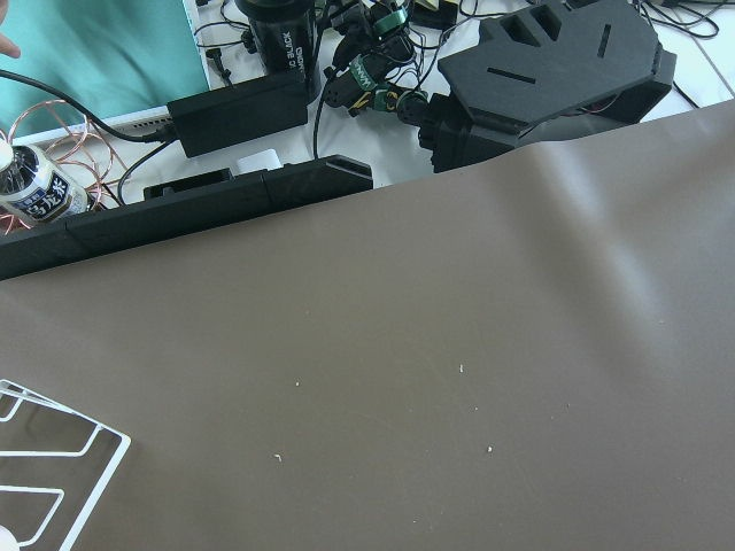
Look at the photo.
Input: Looking at this photo, what's the depth of point column 17, row 390?
Output: 0.476 m.
Input: Need depth of point column 610, row 249 from the camera.
Output: 0.521 m.
Input: Tell me the distance between point column 610, row 249 and point column 318, row 138.
Output: 0.388 m.
Input: Give me the depth of point column 318, row 138.
Output: 0.707 m.
Input: Between point column 155, row 23 and point column 582, row 52, what's the distance?
Output: 0.471 m.
Input: Farther one, point column 155, row 23 or point column 608, row 420?
Output: Point column 155, row 23.
Input: Can you tell how far point column 582, row 52 is from the camera?
Output: 0.595 m.
